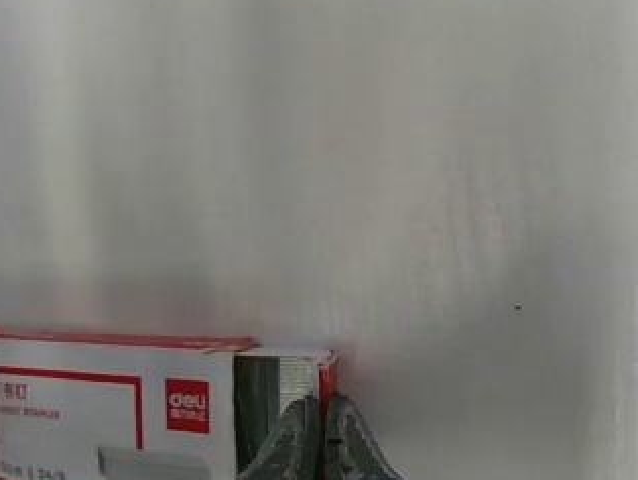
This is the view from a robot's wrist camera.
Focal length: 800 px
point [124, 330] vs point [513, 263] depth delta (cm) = 3.3
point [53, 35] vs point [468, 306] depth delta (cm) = 3.2
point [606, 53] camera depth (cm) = 12.6
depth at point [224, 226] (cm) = 15.5
